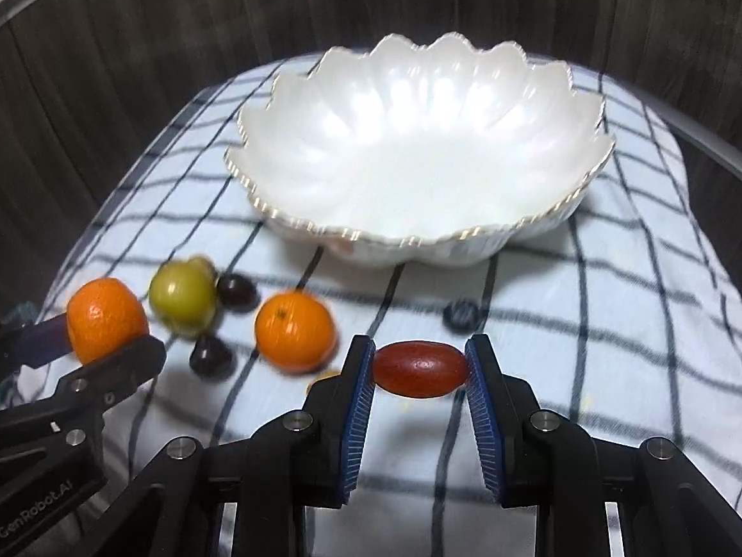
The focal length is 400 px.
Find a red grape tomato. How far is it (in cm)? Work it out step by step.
Pixel: (419, 369)
Edge pixels: (420, 340), (420, 399)
Apparent span = 399 - 340 = 59 px
Real span ≈ 1.8 cm
Distance from the camera = focal length × real span / apparent span = 400 × 1.8 / 59 = 12.2 cm
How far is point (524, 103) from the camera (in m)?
0.334
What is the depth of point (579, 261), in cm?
25.0
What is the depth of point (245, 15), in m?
0.536
